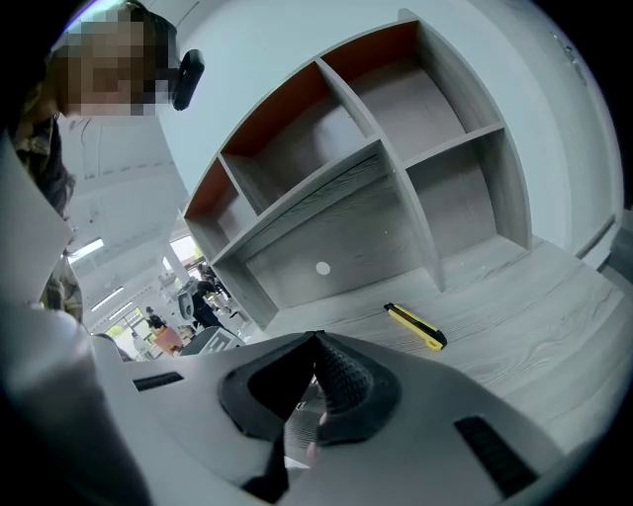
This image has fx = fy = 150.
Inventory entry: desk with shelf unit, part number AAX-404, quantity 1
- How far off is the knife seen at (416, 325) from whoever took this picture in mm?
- Around 233 mm
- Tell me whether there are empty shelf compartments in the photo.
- Yes, there are empty shelf compartments.
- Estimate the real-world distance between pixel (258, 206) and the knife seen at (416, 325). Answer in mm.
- Around 435 mm
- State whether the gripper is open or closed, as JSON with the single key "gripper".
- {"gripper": "open"}
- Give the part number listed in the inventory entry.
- AAX-404
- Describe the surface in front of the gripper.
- It is a light grey desktop with a wood-grain pattern.
